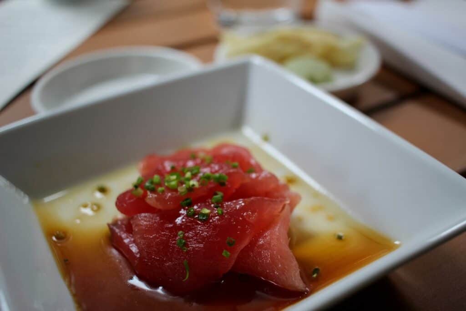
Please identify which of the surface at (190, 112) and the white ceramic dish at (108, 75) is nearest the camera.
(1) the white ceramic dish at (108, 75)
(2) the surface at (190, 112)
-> (2) the surface at (190, 112)
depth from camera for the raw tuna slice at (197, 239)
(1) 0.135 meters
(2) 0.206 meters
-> (2) 0.206 meters
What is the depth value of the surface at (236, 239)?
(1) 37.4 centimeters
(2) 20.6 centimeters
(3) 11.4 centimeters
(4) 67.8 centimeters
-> (2) 20.6 centimeters
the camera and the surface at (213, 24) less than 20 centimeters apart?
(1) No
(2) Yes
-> (1) No
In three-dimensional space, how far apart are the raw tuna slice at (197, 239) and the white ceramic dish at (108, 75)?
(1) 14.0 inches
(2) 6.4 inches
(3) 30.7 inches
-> (2) 6.4 inches
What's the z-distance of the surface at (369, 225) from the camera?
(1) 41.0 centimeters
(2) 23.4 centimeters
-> (2) 23.4 centimeters
